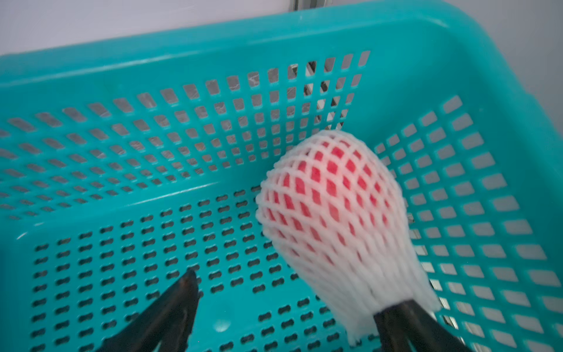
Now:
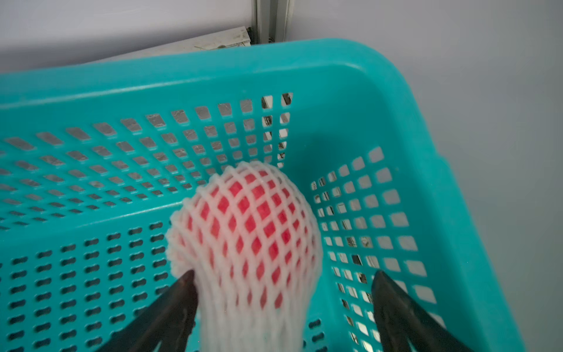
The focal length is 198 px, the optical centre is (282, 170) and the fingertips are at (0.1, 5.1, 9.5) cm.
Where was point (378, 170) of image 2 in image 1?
[455, 119]
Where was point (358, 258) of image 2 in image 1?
[428, 213]
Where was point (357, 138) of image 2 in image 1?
[431, 93]
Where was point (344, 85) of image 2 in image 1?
[420, 42]
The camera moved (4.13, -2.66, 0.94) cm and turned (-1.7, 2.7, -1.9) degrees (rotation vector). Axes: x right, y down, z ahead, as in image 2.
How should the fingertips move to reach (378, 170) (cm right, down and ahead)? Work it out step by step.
Match in image 1: (455, 119)
Lens distortion: small
Corrected for the turn = (455, 119) rotated by (1.7, -2.7, 1.9) degrees = (442, 120)
Parallax in x = 442 - 378 = 64 px
Pixels from centre = 442 - 282 = 160 px
Depth = (focal length * move right - pixels from centre * move ahead) / parallax = (198 * 4.13 - 160 * 0.94) / 64 = (817.74 - 150.4) / 64 = 667.34 / 64 = 10.4 cm
Right of the camera = (x - centre x) * depth / focal length = (378 - 282) * 10.4 / 198 = 5.0 cm
Down from the camera = (y - centre y) * depth / focal length = (170 - 170) * 10.4 / 198 = 0.0 cm
From the fingertips = (right, down, depth) - fingertips = (5.0, 0.0, 10.4) - (0.1, 5.1, 9.5) = (4.9, -5.1, 0.9) cm
Between the fingers? no
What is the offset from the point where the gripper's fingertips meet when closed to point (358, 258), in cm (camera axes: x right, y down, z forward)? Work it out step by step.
Match in image 1: (428, 213)
Lens distortion: small
Corrected for the turn = (428, 213) rotated by (1.7, -2.7, 1.9) degrees = (412, 210)
Parallax in x = 412 - 358 = 54 px
Pixels from centre = 412 - 282 = 130 px
Depth = (focal length * move right - pixels from centre * move ahead) / parallax = (198 * 4.13 - 130 * 0.94) / 54 = (817.74 - 122.2) / 54 = 695.54 / 54 = 12.9 cm
Right of the camera: about 4.9 cm
Down from the camera: about 5.3 cm
From the fingertips = (right, down, depth) - fingertips = (4.9, 5.3, 12.9) - (0.1, 5.1, 9.5) = (4.8, 0.2, 3.4) cm
Between the fingers? no
